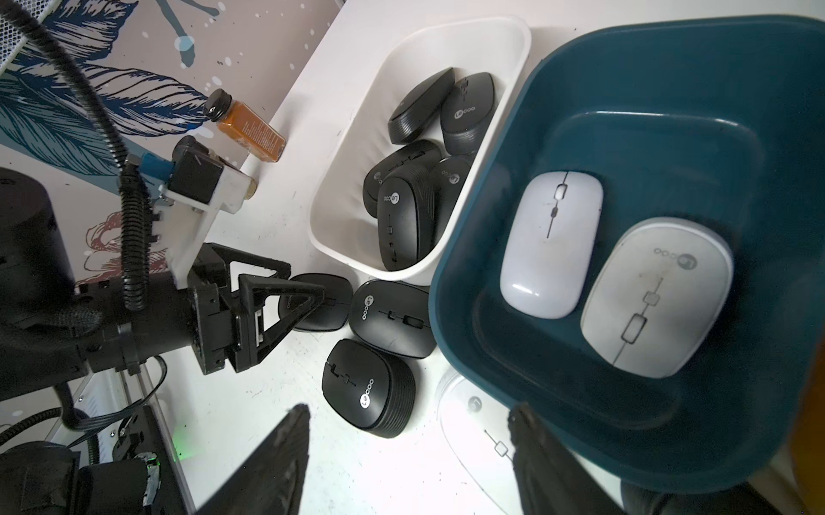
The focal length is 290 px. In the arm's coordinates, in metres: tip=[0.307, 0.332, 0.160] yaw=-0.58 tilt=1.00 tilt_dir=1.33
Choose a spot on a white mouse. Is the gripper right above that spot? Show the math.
White mouse: pixel (473, 428)
Going straight down, the gripper lands at: (493, 412)
Gap right in the image: about -0.014 m
Gap up in the image: about -0.009 m
Image right, in the arm's axes = (cos(yaw), sin(yaw)) = (cos(-0.58), sin(-0.58)) = (0.836, -0.548)
Image up, in the arm's axes = (-sin(yaw), cos(yaw)) = (0.548, 0.836)
Move = gap right * image right + gap up * image up = -0.014 * (0.836, -0.548) + (-0.009) * (0.548, 0.836) = (-0.017, 0.000) m
Target = tip + move = (0.307, 0.332) + (-0.017, 0.000) = (0.290, 0.332) m
Distance to move = sqrt((-0.017)^2 + 0.000^2) = 0.017 m
Lined up (within 0.02 m)? 0.017 < 0.02, so yes
